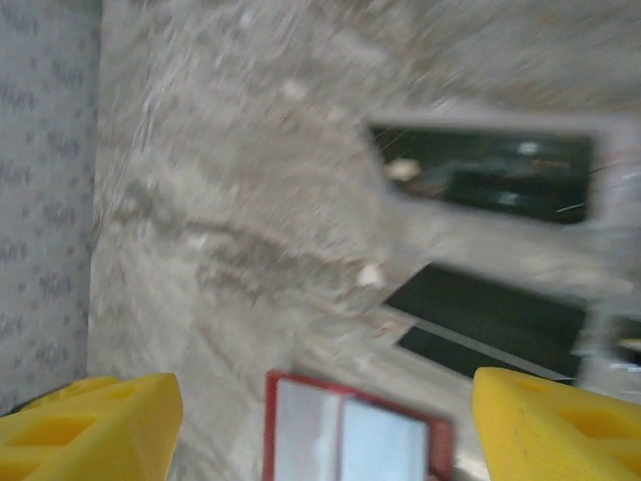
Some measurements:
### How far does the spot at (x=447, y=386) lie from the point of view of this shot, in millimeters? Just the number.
251

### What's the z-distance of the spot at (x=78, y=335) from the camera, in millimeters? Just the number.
656

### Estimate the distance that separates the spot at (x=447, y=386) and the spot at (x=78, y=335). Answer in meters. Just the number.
0.64

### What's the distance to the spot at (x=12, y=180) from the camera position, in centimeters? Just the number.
58

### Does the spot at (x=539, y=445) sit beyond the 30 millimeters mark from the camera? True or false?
True.

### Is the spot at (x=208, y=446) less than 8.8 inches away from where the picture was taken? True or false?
False.

